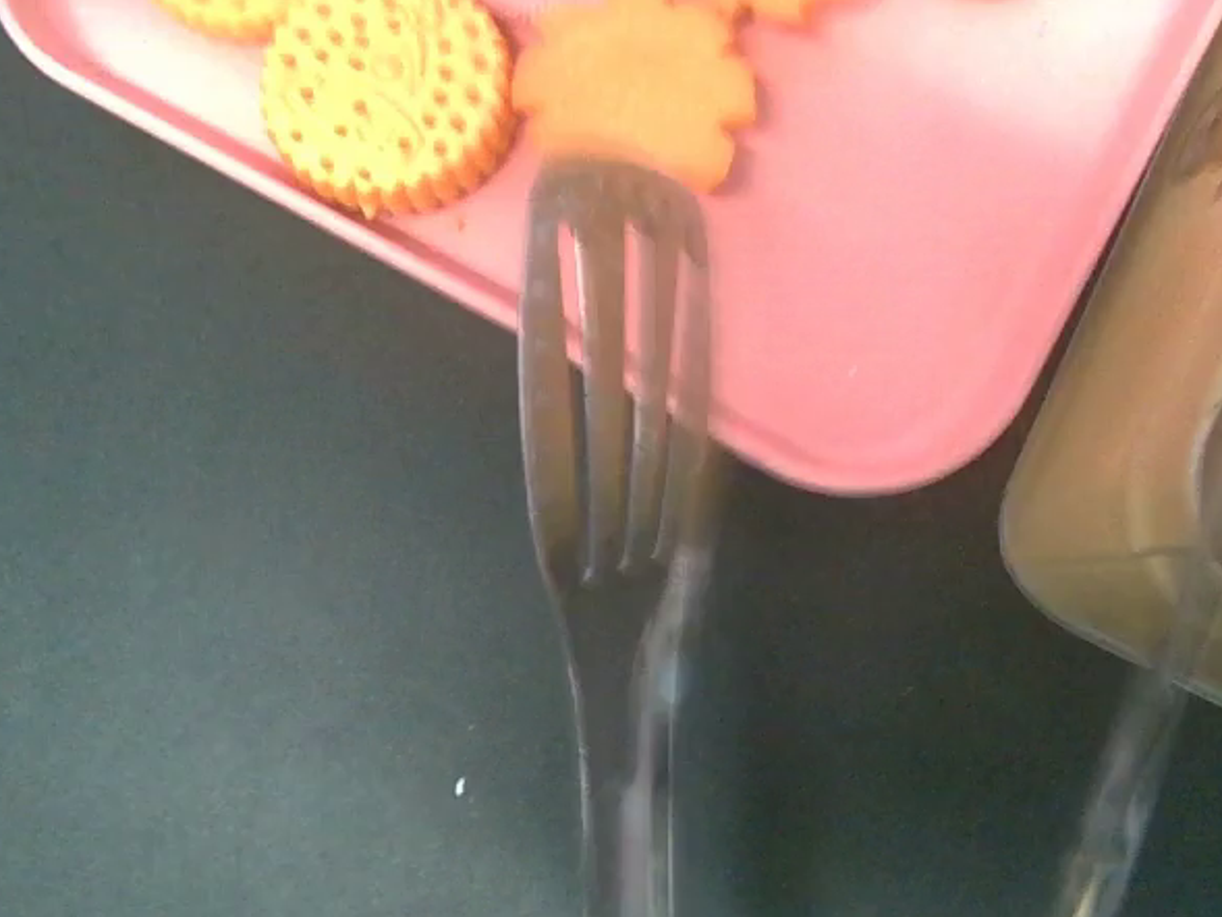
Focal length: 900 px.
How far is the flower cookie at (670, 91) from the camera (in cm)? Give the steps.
True span: about 4.5 cm
Edge pixels: (519, 58), (756, 111)
Span in pixels = sqrt((756 - 519)^2 + (111 - 58)^2) = 243 px
Distance = focal length * true span / span in pixels = 900 * 4.5 / 243 = 16.7 cm
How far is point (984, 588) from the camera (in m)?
0.168
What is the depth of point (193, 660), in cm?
16.9
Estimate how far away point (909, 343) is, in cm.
17.0
